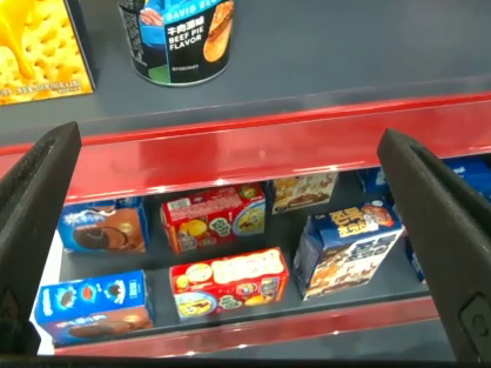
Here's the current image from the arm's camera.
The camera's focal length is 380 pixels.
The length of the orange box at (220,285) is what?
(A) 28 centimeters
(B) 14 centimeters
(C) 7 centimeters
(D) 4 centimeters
(B) 14 centimeters
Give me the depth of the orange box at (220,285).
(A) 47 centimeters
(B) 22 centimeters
(A) 47 centimeters
